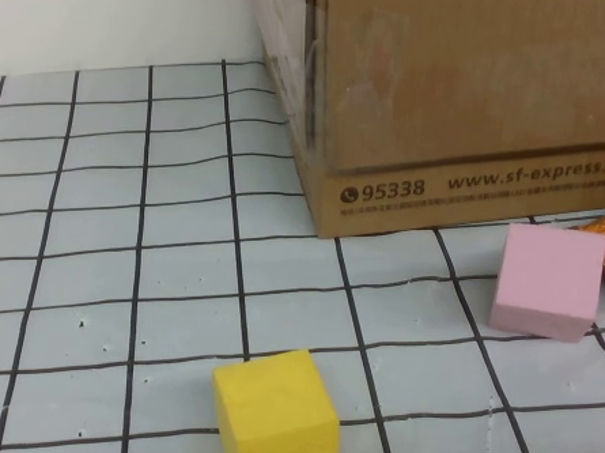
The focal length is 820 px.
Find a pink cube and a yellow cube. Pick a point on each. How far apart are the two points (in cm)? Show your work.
Pink cube: at (547, 298), depth ≈ 33.3 cm
Yellow cube: at (278, 416), depth ≈ 27.0 cm
Gap in the image plane ≈ 11.9 cm
Depth gap = 33.3 - 27.0 = 6.3 cm
Distance = √(gap in the image plane² + depth gap²) = √(11.9² + 6.3²) = 13.5 cm
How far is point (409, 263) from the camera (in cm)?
38.2
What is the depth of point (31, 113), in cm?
51.0
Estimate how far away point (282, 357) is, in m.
0.291
